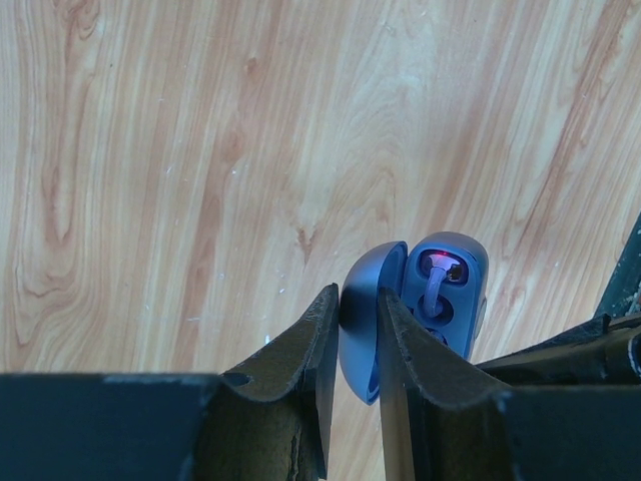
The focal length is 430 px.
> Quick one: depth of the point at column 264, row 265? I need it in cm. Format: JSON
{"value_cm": 29.0}
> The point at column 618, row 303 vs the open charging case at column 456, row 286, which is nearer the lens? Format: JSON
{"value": "open charging case at column 456, row 286"}
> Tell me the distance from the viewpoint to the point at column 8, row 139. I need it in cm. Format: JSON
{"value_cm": 28.3}
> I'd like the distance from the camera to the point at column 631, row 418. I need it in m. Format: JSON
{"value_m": 0.031}
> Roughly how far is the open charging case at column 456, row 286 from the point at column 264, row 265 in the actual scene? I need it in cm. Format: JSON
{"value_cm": 17.0}
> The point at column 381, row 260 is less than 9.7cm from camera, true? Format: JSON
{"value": false}
